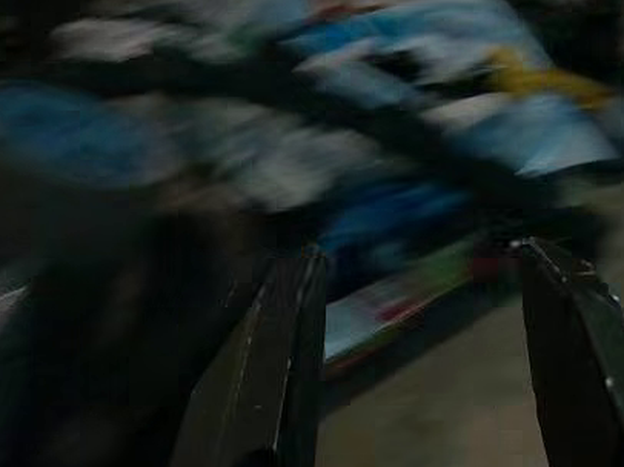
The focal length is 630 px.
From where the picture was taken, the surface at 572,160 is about 31 cm away.
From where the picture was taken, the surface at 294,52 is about 40 cm away.
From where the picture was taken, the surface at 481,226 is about 29 cm away.
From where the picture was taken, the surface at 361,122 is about 28 cm away.
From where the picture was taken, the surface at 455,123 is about 30 cm away.
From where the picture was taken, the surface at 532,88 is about 32 cm away.
